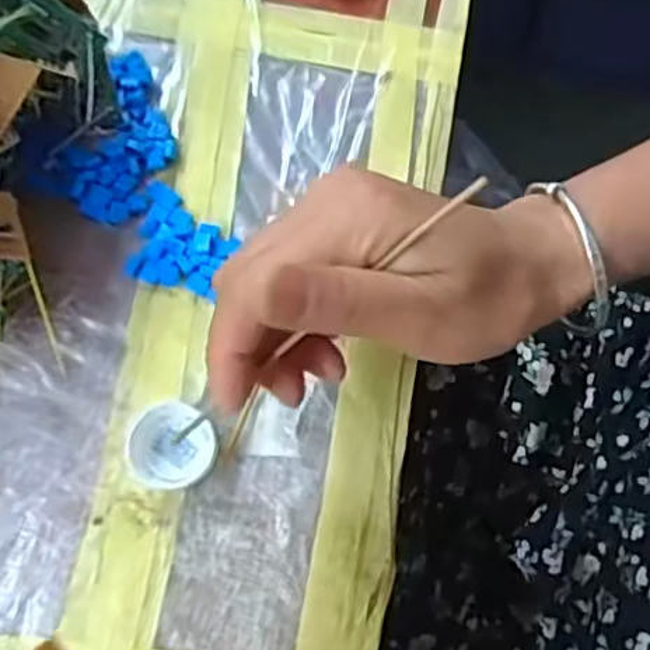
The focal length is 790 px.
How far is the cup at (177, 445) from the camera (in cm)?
29.4
